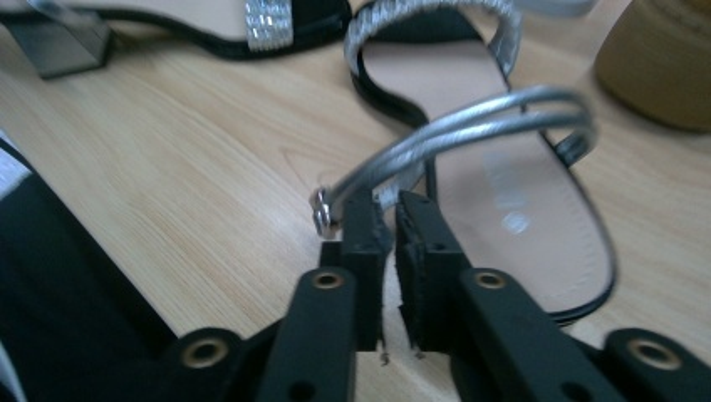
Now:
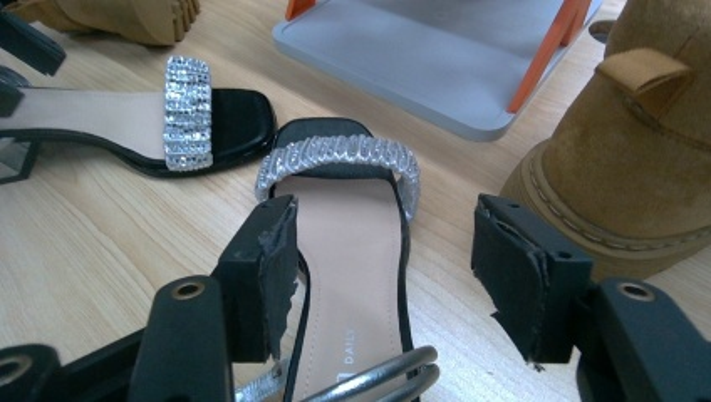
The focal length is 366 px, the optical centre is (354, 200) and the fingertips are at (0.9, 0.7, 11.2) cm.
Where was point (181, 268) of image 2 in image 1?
[272, 129]
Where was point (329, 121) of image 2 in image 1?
out of view
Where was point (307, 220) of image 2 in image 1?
[402, 74]
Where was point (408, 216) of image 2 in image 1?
[506, 69]
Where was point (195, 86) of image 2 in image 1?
out of view
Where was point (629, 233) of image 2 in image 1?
out of view
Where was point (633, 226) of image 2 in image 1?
out of view
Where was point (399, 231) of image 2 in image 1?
[501, 78]
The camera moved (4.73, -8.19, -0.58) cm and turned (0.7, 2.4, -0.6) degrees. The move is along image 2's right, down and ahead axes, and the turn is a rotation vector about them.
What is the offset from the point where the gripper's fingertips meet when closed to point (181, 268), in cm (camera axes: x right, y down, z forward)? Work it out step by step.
Same point in image 1: (272, 129)
Lens distortion: small
Without the rotation = (272, 129) rotated by (-0.7, -2.4, 0.6) degrees = (257, 132)
Disparity in y = 132 - 268 = -136 px
Pixels from centre = 132 - 200 = -68 px
Depth = (focal length * move down - pixels from centre * move ahead) / disparity = (366 * (-8.19) - (-68) * (-0.58)) / (-136) = (-2997.54 - 39.44) / (-136) = -3036.98 / (-136) = 22.3 cm
Right of the camera = (x - centre x) * depth / focal length = (181 - 354) * 22.3 / 366 = -10.5 cm
Down from the camera = (y - centre y) * depth / focal length = (268 - 200) * 22.3 / 366 = 4.1 cm
From the fingertips = (right, down, depth) - fingertips = (-10.5, 4.1, 22.3) - (0.9, 0.7, 11.2) = (-11.4, 3.4, 11.1) cm
Between the fingers? no
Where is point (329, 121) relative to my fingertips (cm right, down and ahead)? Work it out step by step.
Same point in image 1: out of view, so can't triangulate
Depth ≈ 26.1 cm
Right of the camera = (x - centre x) * depth / focal length = (329 - 354) * 26.1 / 366 = -1.8 cm
Down from the camera = (y - centre y) * depth / focal length = (121 - 200) * 26.1 / 366 = -5.6 cm
From the fingertips = (right, down, depth) - fingertips = (-1.8, -5.6, 26.1) - (0.9, 0.7, 11.2) = (-2.7, -6.3, 14.9) cm
Between the fingers? no
